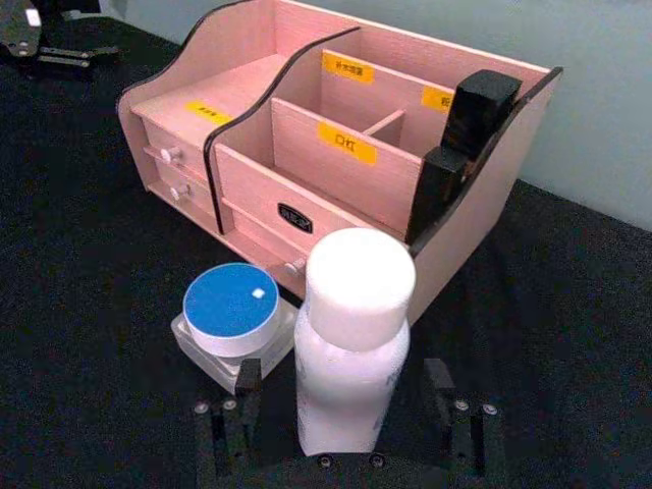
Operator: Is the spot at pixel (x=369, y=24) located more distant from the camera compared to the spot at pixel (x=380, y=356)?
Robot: Yes.
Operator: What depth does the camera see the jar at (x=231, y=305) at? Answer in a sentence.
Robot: The camera is separated from the jar at (x=231, y=305) by 8.8 inches.
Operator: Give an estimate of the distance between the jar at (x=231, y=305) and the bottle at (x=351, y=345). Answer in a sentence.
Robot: The vector from the jar at (x=231, y=305) to the bottle at (x=351, y=345) has a length of 4.4 inches.
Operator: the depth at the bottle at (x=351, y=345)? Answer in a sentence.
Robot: The camera is separated from the bottle at (x=351, y=345) by 5.2 inches.
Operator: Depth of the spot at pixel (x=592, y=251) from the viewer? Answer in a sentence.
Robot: The spot at pixel (x=592, y=251) appears at a camera distance of 13.3 inches.
